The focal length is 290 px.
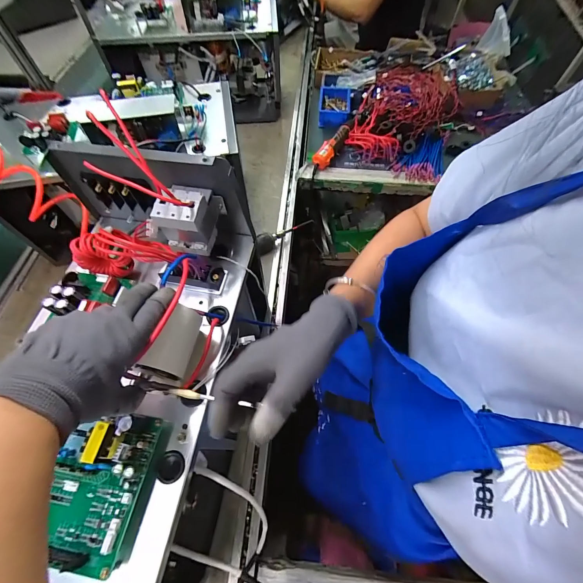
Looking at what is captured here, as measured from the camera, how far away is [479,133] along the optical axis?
0.938 meters

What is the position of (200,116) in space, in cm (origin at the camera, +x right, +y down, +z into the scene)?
(-17.7, -33.8, 56.5)

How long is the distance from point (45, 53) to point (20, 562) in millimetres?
1859

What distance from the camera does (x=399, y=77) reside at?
3.043 feet

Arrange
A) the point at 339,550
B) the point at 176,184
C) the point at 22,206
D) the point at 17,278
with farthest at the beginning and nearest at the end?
1. the point at 17,278
2. the point at 339,550
3. the point at 22,206
4. the point at 176,184

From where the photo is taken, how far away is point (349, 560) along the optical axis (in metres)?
0.615

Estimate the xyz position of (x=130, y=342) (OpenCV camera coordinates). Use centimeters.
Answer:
(-13.6, 4.3, 24.7)

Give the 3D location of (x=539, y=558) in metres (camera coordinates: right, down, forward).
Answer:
(0.104, 0.112, 0.123)

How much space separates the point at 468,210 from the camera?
0.277 metres

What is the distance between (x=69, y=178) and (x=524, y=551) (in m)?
0.556

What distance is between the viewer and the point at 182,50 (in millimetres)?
846

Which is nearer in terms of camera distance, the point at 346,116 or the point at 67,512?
the point at 67,512

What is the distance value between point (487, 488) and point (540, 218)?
160 millimetres

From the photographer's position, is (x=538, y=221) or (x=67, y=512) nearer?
(x=538, y=221)

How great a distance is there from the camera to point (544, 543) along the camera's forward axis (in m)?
0.123

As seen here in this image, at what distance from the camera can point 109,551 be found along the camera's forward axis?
0.257 meters

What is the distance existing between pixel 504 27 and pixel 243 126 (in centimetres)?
90.0

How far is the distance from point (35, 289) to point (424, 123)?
3.701 ft

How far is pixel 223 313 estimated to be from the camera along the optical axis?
0.393 meters

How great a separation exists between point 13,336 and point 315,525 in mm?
865

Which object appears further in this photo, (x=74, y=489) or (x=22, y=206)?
(x=22, y=206)

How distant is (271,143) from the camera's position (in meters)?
0.953

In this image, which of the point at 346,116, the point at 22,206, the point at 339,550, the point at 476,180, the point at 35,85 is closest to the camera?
the point at 476,180
